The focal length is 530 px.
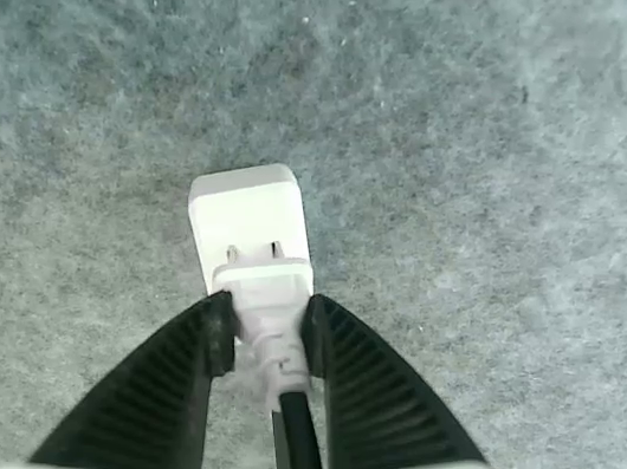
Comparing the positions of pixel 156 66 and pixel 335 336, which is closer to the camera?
pixel 335 336

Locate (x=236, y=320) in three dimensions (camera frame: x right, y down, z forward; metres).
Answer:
(-0.019, 0.021, 0.130)

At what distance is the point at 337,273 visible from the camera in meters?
0.17

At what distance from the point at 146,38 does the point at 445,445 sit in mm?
118

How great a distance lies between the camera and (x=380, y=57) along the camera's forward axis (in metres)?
0.14

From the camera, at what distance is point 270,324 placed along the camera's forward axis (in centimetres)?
12.9

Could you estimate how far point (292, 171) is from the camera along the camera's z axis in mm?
152

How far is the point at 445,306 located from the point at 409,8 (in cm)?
8.9

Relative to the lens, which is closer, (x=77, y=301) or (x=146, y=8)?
(x=146, y=8)

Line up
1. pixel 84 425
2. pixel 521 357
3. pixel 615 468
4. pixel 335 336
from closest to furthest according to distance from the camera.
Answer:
pixel 84 425 < pixel 335 336 < pixel 521 357 < pixel 615 468

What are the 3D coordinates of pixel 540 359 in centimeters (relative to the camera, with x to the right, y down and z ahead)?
(7.4, 4.1, 17.6)

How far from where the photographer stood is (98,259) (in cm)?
17.0

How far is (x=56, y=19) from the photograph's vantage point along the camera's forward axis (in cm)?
13.6

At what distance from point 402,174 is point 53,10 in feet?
0.33

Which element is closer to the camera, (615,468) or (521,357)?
(521,357)

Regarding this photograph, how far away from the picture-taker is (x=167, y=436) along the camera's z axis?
8.7 cm

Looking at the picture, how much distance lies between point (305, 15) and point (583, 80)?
0.07 m

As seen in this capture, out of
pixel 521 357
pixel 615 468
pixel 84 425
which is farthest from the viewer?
pixel 615 468

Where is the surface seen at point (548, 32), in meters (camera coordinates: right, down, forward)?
(0.057, -0.049, 0.130)

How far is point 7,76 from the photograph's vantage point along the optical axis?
0.14 metres

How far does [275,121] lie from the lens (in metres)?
0.14

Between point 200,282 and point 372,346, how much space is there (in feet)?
0.26

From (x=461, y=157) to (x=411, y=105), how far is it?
0.02 meters
